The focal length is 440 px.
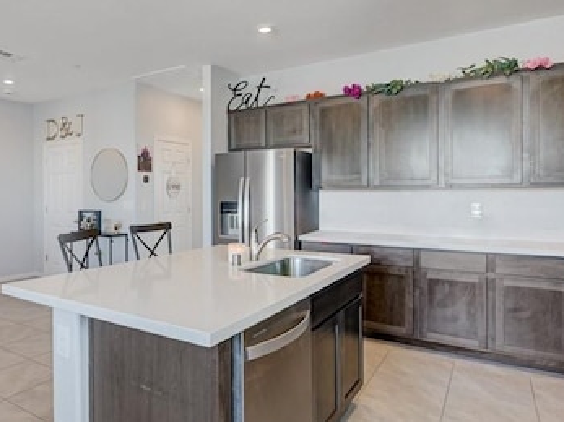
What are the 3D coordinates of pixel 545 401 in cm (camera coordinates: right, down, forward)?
(155, 116, 317)

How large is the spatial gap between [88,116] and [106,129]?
42 centimetres

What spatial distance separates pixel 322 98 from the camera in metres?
4.45

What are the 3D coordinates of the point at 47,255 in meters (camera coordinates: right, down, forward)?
(-3.52, 0.68, 6.10)

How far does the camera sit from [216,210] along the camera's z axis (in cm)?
466

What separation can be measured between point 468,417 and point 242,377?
192 cm

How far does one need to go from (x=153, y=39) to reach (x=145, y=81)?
1.71m

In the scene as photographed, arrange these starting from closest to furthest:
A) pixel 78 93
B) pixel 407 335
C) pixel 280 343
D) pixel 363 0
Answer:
pixel 280 343 → pixel 363 0 → pixel 407 335 → pixel 78 93

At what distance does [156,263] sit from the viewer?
241cm

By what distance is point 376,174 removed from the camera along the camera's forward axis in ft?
13.9

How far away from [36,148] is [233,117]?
3.51 meters

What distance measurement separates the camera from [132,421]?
154 centimetres

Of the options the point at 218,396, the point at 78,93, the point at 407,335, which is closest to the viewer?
the point at 218,396

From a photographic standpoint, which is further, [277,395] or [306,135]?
[306,135]

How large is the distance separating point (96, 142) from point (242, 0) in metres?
3.43

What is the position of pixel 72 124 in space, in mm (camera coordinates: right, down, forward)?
(-3029, -1255, 5840)

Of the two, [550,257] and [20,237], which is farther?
[20,237]

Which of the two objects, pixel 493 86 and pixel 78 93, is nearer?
pixel 493 86

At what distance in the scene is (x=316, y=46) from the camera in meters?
4.23

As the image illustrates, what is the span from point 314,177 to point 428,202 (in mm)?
1033

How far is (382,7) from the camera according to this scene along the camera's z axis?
11.3ft

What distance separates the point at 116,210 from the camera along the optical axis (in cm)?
556

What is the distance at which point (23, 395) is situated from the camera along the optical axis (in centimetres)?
263
